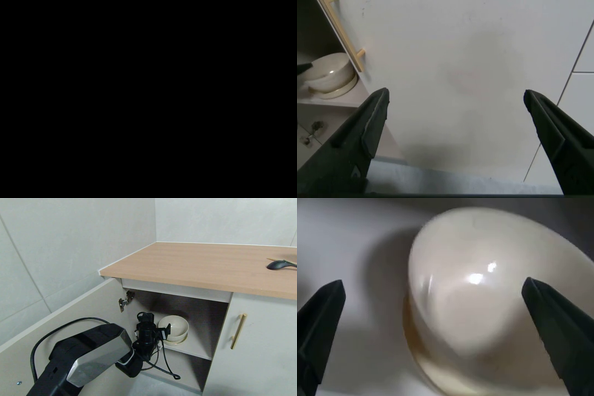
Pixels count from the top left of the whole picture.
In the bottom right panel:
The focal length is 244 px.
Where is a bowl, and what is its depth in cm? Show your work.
Position in the image: (513, 309)
Edge pixels: (421, 368), (576, 248)
Span in the image = sqrt((576 - 421)**2 + (368 - 248)**2) = 196 px
Actual span ~ 15.8 cm
Distance = focal length * actual span / span in the image = 244 * 15.8 / 196 = 19.7 cm
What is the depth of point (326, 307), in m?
0.10
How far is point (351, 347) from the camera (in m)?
0.19
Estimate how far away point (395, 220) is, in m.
0.28
